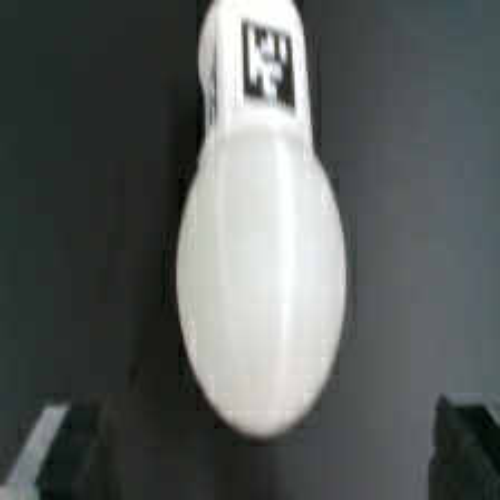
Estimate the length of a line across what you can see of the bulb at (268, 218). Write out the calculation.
True size ≈ 4.9 cm
Endpoints: (184, 218), (338, 218)
Size in the image = 338 - 184 = 154 px
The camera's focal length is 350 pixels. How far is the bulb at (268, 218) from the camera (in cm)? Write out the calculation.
Distance = focal length * true size / size in the image = 350 * 4.9 / 154 = 11.1 cm
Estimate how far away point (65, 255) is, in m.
0.155
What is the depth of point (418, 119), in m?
0.177
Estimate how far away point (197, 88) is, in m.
0.173
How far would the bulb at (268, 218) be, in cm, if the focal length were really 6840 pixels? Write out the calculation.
Distance = focal length * true size / size in the image = 6840 * 4.9 / 154 = 217.6 cm
